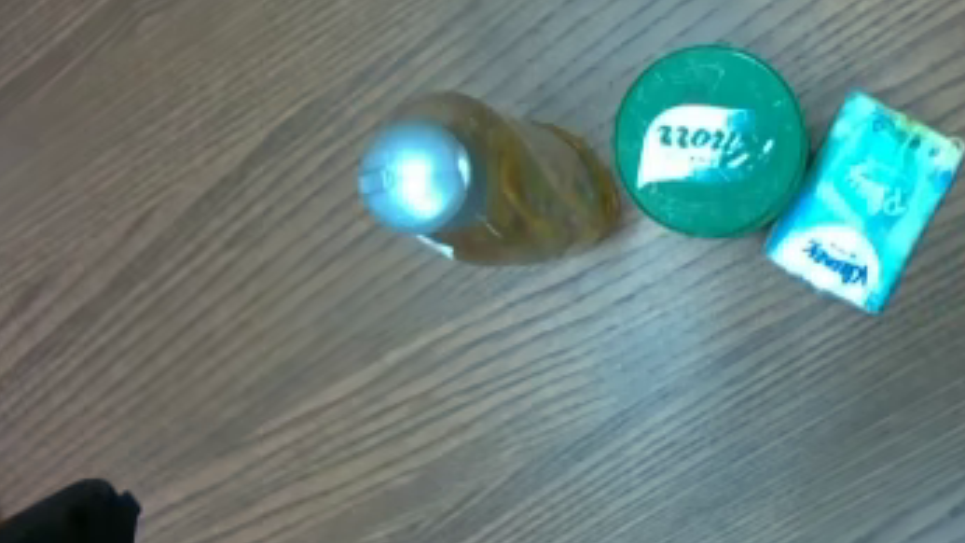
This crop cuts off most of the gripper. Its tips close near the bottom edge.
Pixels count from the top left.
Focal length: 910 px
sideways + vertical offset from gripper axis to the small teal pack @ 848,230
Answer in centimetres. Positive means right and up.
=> (9, -8)
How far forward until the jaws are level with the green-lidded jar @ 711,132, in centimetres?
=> 21
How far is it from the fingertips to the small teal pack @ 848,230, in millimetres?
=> 269
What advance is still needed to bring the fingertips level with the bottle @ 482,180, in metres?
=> 0.15
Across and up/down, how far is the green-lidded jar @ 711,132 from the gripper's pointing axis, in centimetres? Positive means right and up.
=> (3, -3)
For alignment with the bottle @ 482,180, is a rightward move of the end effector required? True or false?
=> False
